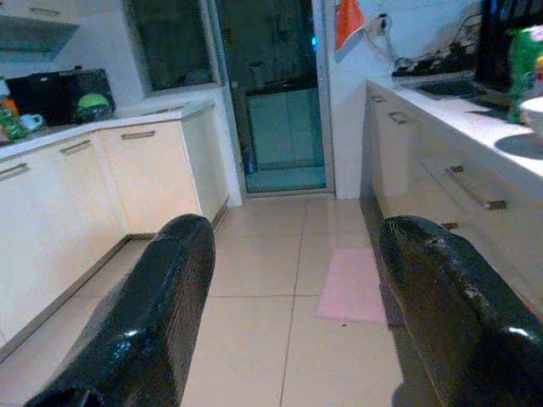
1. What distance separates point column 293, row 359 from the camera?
1.057 m
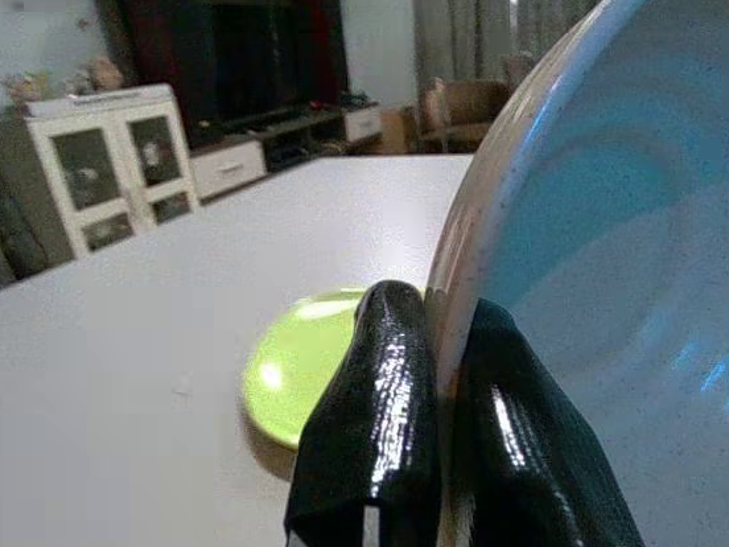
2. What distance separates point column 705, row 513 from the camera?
0.141 m
